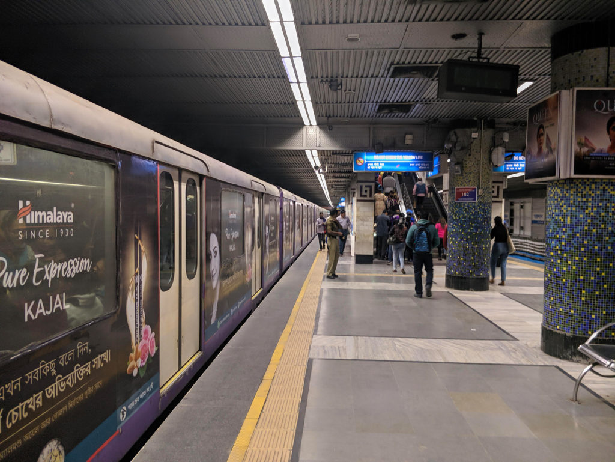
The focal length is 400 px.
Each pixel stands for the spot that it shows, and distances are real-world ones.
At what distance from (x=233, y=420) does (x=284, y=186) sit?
2671 cm

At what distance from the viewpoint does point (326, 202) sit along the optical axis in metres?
63.7

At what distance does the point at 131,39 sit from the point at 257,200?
327 cm

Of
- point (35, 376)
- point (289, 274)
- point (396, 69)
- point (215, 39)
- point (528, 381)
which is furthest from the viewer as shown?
point (289, 274)

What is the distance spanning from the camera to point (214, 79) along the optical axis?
6984mm

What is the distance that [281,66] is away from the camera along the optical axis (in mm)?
6332

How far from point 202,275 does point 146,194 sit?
150 cm

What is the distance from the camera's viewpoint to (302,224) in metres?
17.5

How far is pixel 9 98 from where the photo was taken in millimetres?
1607

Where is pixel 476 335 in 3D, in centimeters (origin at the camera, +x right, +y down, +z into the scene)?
(238, 147, 566)

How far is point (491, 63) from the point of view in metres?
5.17

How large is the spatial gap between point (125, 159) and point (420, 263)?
659 centimetres

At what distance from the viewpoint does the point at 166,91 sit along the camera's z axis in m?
7.67

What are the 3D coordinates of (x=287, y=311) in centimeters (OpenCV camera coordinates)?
(-36, 144, 719)

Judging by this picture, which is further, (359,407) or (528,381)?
(528,381)

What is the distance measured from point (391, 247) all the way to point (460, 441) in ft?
37.6

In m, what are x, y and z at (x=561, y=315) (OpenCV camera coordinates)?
(3.06, 1.01, 4.83)

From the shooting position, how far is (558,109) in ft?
15.5

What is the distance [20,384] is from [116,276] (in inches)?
33.2

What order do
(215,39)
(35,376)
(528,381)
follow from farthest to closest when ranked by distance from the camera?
1. (215,39)
2. (528,381)
3. (35,376)

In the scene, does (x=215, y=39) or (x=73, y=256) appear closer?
(x=73, y=256)

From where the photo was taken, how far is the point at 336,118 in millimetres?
9727

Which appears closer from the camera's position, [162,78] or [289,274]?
[162,78]
